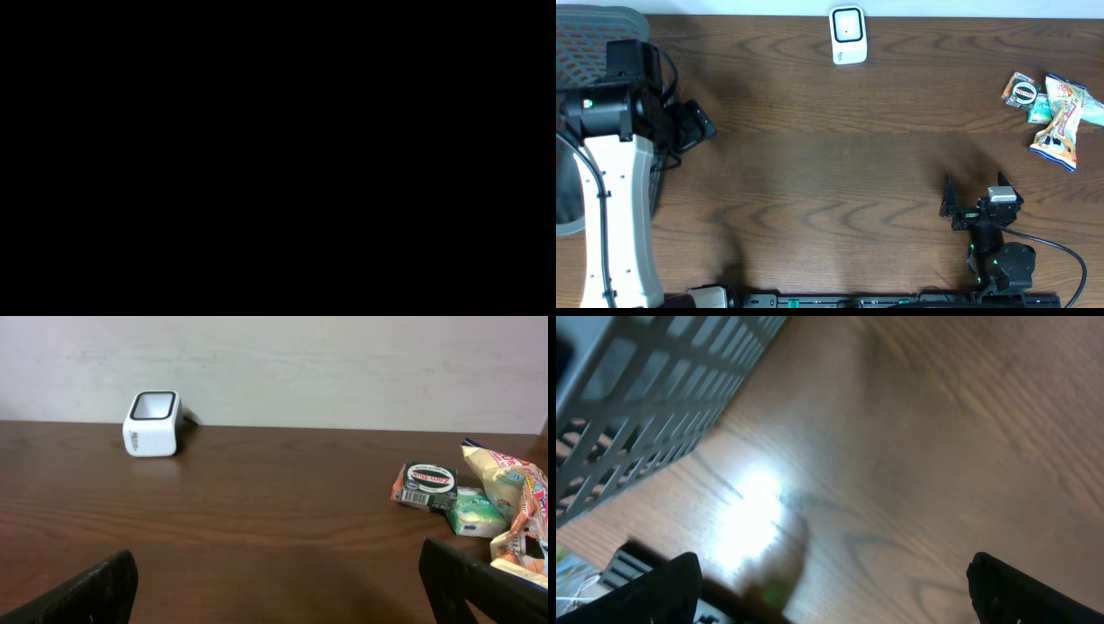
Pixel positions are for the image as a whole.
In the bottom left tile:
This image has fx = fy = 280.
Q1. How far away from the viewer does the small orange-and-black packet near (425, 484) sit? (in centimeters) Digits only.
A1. 36.1

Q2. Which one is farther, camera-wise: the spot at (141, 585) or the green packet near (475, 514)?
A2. green packet near (475, 514)

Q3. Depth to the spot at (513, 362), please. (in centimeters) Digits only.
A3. 53.2

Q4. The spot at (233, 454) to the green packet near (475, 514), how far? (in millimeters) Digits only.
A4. 369

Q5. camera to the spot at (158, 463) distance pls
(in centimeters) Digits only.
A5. 47.7

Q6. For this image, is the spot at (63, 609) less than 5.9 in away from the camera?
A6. yes

